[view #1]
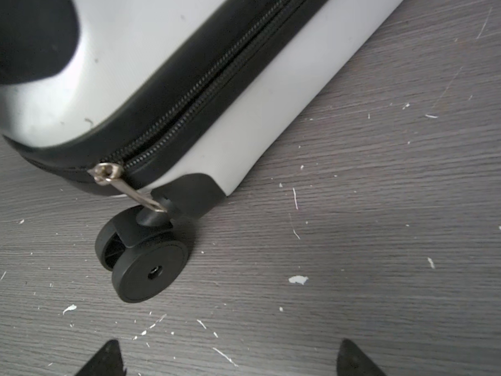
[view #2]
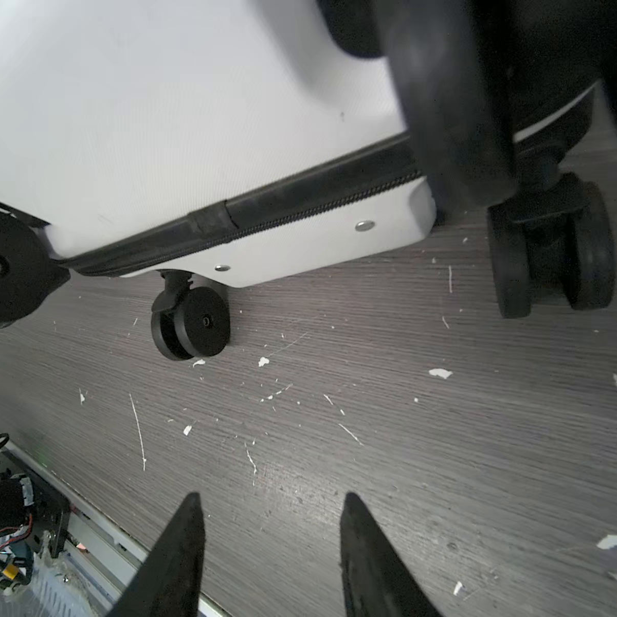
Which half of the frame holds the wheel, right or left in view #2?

Left.

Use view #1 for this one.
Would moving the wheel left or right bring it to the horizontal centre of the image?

Right.

